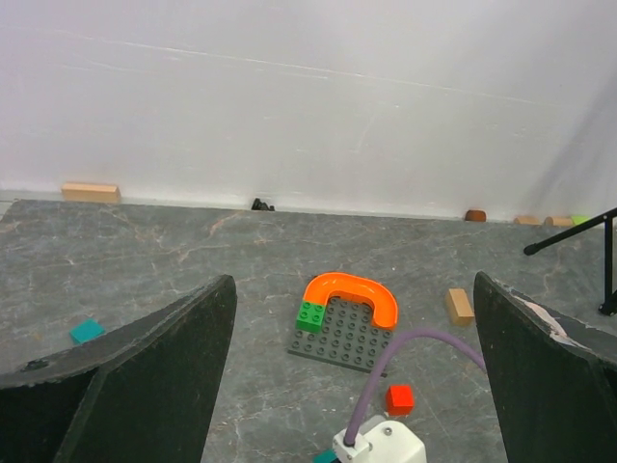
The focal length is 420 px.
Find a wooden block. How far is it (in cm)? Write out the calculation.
Pixel: (459, 308)
Endpoints: (452, 289), (465, 325)
Apparent span = √((465 − 452)² + (325 − 289)²) = 38 px
True span ≈ 5.5 cm
Distance = focal length × true span ÷ apparent span = 420 × 5.5 ÷ 38 = 60.8 cm
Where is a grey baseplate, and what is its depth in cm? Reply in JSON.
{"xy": [348, 344], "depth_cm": 53.1}
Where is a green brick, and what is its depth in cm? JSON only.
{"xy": [311, 313], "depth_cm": 53.0}
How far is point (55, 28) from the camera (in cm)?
49.3
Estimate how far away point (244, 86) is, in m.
0.580
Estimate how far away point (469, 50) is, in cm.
59.6
